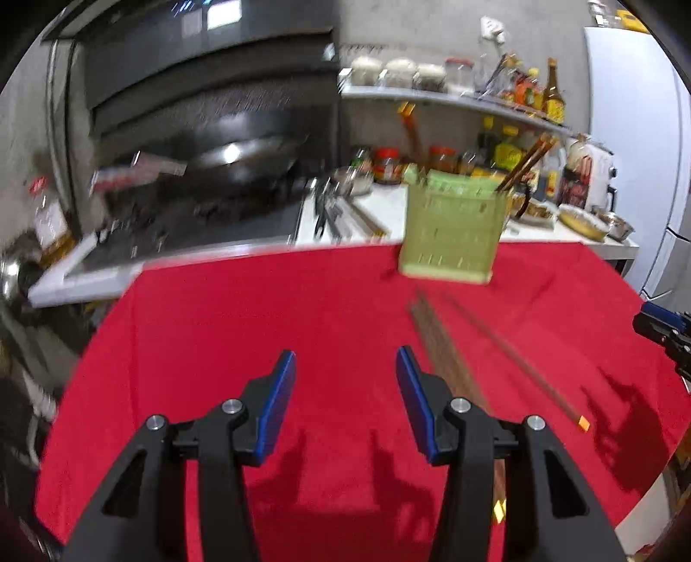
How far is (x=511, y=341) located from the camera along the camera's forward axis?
0.839 feet

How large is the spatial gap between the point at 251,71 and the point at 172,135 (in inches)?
12.91

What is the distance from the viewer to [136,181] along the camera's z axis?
1.100 feet

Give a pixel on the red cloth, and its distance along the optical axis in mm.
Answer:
[216,337], 275 mm

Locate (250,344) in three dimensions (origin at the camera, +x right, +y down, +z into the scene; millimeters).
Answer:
(-101, 56, 268)

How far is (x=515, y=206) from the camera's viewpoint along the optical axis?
55.5 centimetres

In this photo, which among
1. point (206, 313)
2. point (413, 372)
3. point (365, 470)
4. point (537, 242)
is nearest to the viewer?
point (413, 372)

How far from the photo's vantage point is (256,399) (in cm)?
8.2

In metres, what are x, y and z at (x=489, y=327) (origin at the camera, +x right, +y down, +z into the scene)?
(0.168, 0.041, 0.276)

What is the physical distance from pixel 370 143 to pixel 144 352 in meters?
0.772

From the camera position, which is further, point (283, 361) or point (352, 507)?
point (352, 507)

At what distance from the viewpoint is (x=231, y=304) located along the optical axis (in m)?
0.320

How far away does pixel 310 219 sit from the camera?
1.794 feet

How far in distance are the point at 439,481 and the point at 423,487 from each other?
0.012 metres

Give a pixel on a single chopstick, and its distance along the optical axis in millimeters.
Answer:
(520, 362), 231 millimeters

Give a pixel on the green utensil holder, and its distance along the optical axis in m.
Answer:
(451,229), 0.313 m

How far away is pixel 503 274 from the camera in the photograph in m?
0.360

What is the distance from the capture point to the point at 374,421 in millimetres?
199

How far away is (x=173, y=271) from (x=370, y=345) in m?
0.357

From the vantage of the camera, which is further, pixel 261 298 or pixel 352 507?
pixel 261 298
